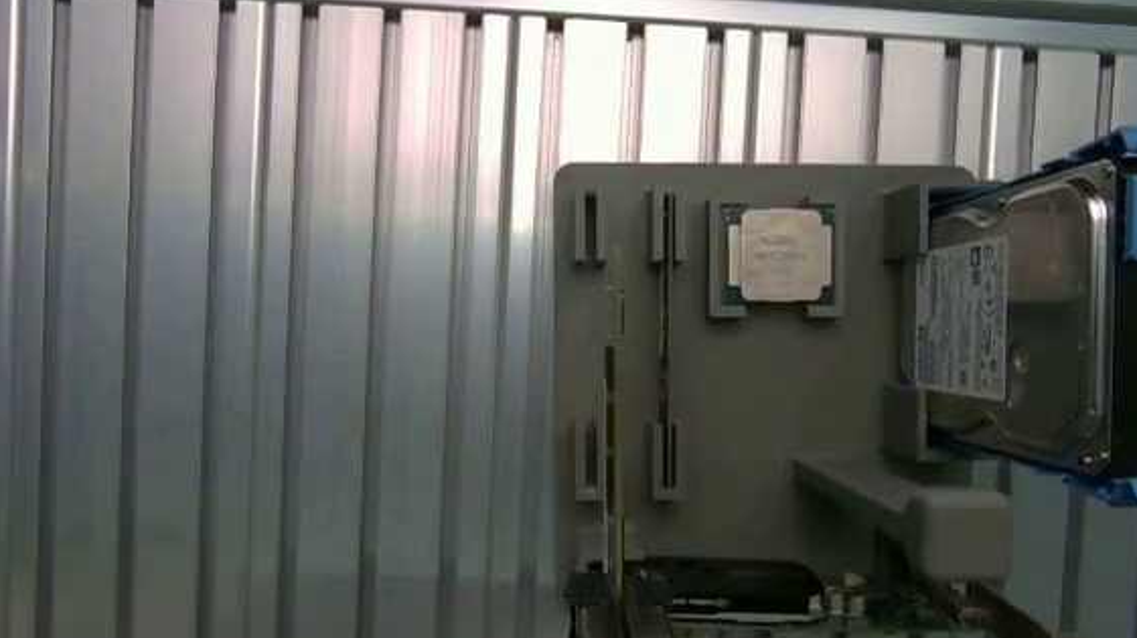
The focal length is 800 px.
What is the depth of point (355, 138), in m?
0.39
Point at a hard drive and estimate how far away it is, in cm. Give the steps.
Position in the image: (1042, 331)
Edges: (1038, 465), (1045, 175)
Apparent size = sqrt((1045 - 1038)**2 + (465 - 175)**2) = 290 px
Physical size ~ 10.3 cm
Depth = focal length * physical size / apparent size = 800 * 10.3 / 290 = 28.4 cm
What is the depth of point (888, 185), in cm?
39.0
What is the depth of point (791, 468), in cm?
39.0
